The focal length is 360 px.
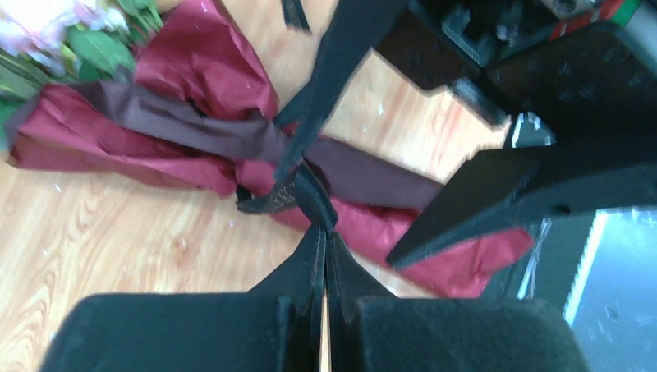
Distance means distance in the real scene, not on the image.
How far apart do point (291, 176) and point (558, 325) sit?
4.87 inches

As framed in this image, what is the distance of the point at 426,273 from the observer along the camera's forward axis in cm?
30.0

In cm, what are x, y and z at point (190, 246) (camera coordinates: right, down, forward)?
(-13.9, 6.1, 35.6)

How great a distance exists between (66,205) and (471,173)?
0.377 meters

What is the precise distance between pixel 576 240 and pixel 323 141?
0.996 feet

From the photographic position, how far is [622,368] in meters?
0.379

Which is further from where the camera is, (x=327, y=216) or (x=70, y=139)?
(x=70, y=139)

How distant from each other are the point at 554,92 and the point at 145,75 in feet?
1.017

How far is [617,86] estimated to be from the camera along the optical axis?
0.095 meters

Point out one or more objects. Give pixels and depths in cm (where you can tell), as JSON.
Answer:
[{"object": "ribbon", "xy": [289, 195]}, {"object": "paper", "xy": [210, 72], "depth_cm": 31.0}]

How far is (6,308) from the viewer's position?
1.114 feet

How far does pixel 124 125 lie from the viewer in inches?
10.38

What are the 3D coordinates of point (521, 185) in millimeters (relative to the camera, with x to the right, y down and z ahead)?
(70, 0, 128)

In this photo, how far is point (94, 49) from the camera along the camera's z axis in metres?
0.314

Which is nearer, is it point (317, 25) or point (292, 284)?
point (292, 284)

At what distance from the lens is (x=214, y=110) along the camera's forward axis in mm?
312

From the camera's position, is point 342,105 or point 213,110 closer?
point 213,110

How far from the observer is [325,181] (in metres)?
0.288
